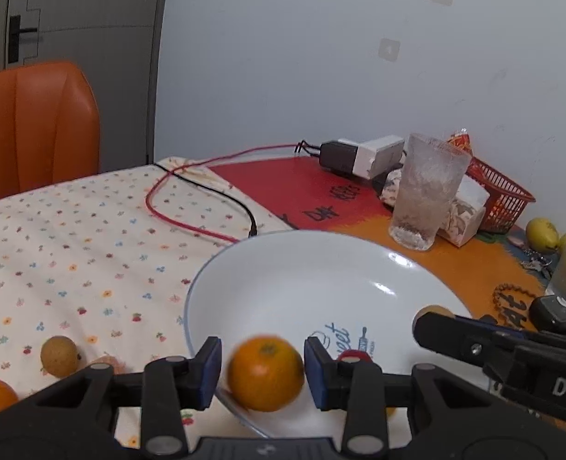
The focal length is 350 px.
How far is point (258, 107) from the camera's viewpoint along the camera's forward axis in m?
1.135

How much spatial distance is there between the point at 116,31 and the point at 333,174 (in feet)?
5.042

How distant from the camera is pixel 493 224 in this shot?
497 millimetres

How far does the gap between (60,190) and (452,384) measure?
0.463 meters

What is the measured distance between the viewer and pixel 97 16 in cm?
128.1

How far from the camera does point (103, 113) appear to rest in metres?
1.574

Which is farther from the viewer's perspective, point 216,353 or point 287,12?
point 287,12

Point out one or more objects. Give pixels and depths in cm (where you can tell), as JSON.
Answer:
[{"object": "red basket", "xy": [501, 195], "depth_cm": 46.1}, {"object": "orange chair", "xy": [15, 135], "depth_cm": 66.8}, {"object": "small orange", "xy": [265, 373], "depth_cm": 12.9}, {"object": "white plate", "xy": [316, 278], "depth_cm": 28.2}, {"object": "lemon", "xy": [542, 234], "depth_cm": 46.7}, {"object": "frosted glass", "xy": [429, 195]}]

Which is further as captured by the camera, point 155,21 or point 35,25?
point 155,21

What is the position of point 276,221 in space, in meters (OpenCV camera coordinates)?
(-0.007, -0.010, 0.380)

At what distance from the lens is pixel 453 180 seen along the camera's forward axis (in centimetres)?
34.9

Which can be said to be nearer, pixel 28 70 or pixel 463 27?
pixel 463 27

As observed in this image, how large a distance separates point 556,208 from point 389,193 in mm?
397

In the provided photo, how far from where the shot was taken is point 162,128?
1.726 metres

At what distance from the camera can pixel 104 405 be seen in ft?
0.223

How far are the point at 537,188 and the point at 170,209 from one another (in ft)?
2.208

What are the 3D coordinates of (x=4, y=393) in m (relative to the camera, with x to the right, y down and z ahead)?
(-0.146, 0.082, 0.120)

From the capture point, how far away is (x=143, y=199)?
386mm
